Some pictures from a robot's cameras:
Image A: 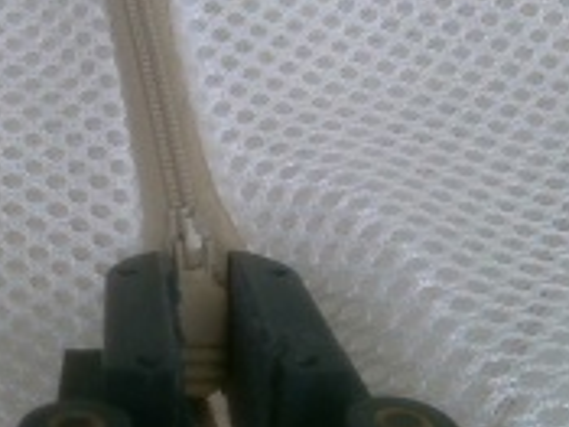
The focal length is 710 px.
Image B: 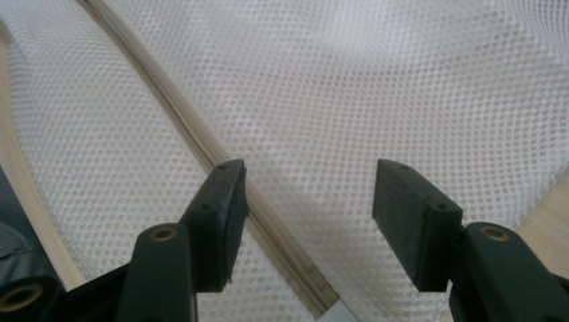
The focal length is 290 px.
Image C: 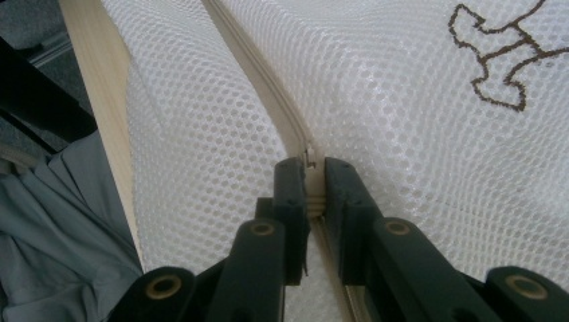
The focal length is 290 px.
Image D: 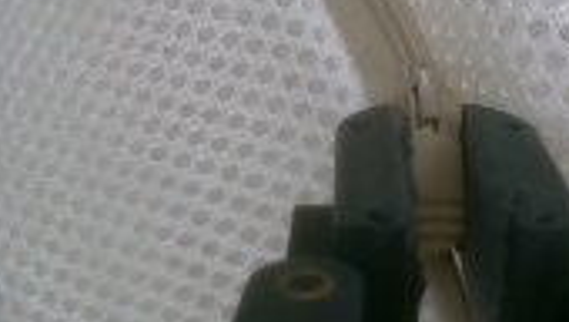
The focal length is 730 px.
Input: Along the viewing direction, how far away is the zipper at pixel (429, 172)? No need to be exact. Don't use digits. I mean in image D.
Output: Nine centimetres.
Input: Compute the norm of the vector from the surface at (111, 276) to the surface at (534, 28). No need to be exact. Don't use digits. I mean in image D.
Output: Seven centimetres.
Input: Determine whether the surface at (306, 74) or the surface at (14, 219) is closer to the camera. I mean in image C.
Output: The surface at (306, 74).
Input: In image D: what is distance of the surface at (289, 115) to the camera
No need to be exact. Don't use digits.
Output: Ten centimetres.
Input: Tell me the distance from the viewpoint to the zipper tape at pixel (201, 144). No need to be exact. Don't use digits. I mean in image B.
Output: Seventeen centimetres.
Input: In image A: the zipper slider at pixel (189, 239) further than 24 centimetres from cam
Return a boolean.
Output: False
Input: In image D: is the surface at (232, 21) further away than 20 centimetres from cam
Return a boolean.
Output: False
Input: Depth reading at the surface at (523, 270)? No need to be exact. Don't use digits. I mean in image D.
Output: Seven centimetres.
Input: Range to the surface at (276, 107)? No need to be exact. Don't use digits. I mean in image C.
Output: Eleven centimetres.
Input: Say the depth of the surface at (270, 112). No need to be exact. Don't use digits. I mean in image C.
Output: Eleven centimetres.
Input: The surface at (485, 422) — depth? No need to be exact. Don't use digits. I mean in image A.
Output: Twelve centimetres.
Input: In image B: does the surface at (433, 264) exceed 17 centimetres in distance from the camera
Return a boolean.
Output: False
